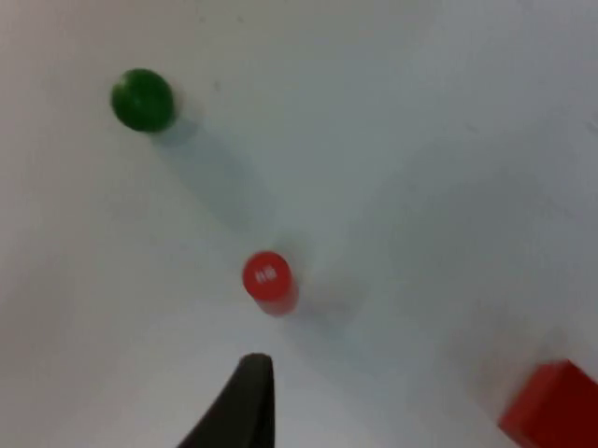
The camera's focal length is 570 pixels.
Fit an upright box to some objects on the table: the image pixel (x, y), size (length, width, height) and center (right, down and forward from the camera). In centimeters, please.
- red cylinder: [267, 277]; [3.2, 2.7, 6.4]; [-1.7, 4.0, 35.2] cm
- green ball: [141, 99]; [3.7, 3.7, 4.4]; [-10.6, -8.1, 40.7] cm

